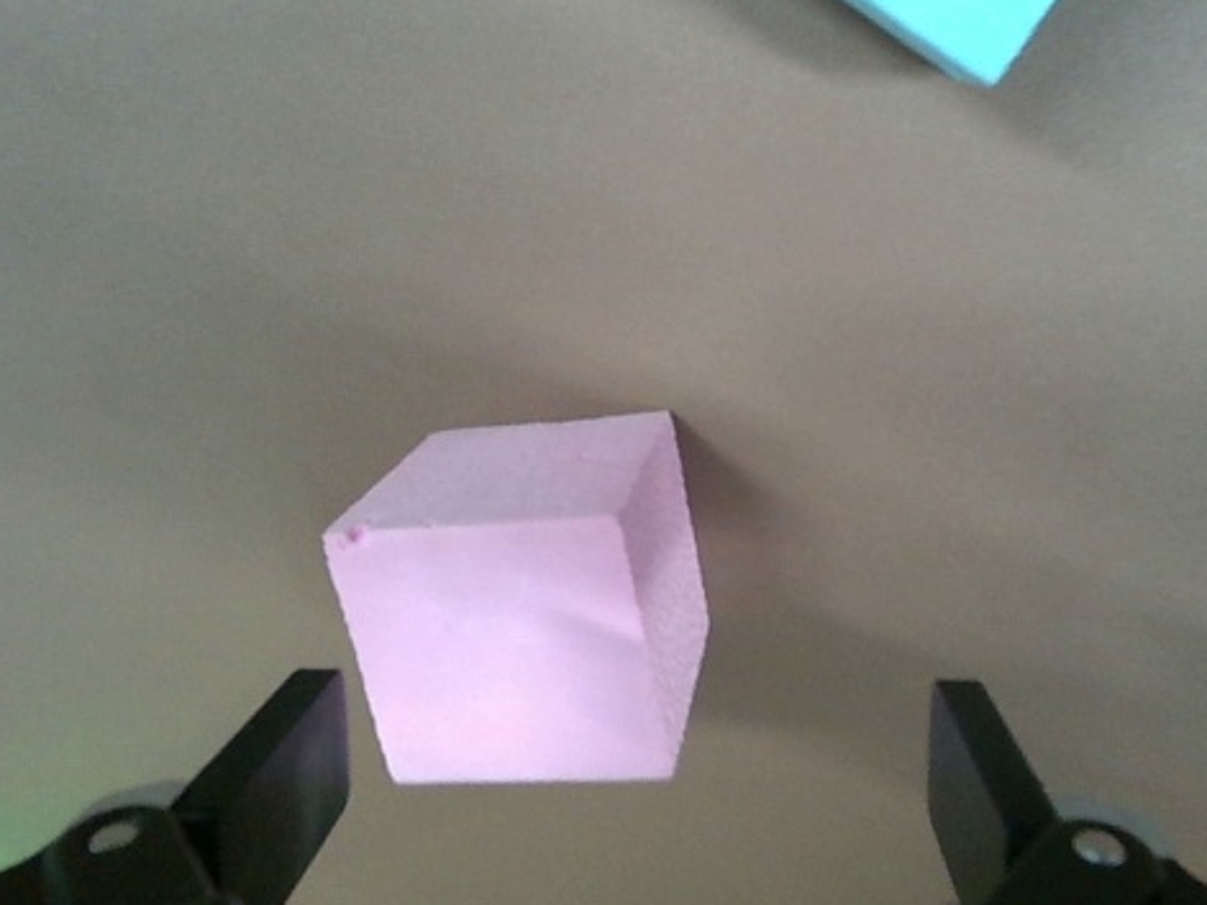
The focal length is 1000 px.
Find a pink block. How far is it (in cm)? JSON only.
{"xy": [531, 601], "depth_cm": 19.6}
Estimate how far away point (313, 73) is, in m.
0.232
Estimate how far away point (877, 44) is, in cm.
21.2
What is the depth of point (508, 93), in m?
0.227
